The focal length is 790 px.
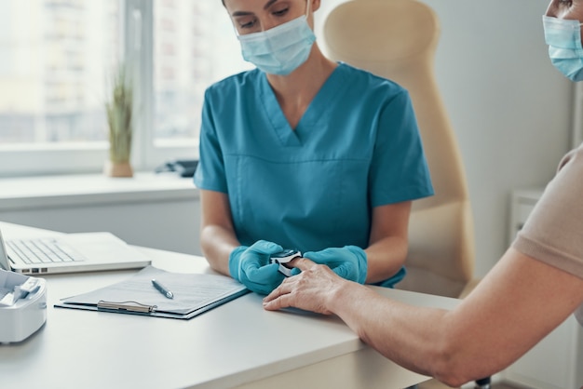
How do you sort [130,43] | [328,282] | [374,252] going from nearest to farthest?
[328,282] < [374,252] < [130,43]

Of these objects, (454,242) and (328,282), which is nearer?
(328,282)

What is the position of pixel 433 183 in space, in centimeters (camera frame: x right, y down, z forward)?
(35, -3, 193)

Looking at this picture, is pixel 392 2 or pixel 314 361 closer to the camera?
pixel 314 361

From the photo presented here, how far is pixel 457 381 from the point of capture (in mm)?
1014

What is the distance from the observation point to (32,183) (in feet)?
7.89

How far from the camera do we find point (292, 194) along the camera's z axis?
168cm

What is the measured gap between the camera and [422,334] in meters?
1.02

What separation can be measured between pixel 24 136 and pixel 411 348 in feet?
6.29

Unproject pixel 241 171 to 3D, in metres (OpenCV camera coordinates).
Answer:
(-0.11, -0.05, 1.72)

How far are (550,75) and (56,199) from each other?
6.66ft

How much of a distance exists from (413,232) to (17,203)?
1.08 metres

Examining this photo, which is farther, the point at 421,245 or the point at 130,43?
the point at 130,43

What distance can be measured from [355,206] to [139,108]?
131 centimetres

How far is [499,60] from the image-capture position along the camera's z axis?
9.96ft

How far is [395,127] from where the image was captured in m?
1.65

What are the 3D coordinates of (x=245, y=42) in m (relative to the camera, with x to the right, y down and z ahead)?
(-0.10, -0.33, 1.71)

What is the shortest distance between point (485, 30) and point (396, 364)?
83.9 inches

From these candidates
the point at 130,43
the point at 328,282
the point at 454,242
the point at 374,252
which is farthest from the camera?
the point at 130,43

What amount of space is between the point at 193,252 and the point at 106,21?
852mm

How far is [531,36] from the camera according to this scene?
10.2 feet

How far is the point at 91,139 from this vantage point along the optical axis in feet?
8.98

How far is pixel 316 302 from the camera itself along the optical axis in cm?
117
